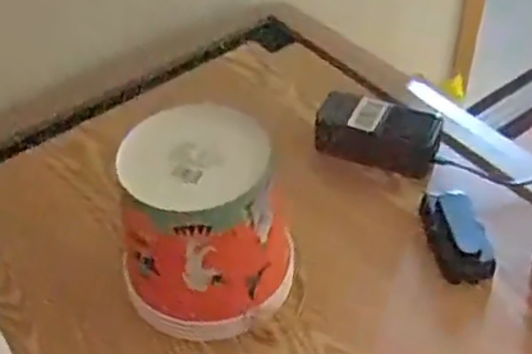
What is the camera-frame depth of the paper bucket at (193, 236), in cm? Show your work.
Opposite edges: (204, 102), (204, 341)
Physical size across the view ≈ 21.6 cm
Size in pixels = 341 − 102 = 239 px
Focal length ≈ 760 px
Depth = focal length × physical size / size in pixels = 760 × 21.6 / 239 = 68.7 cm
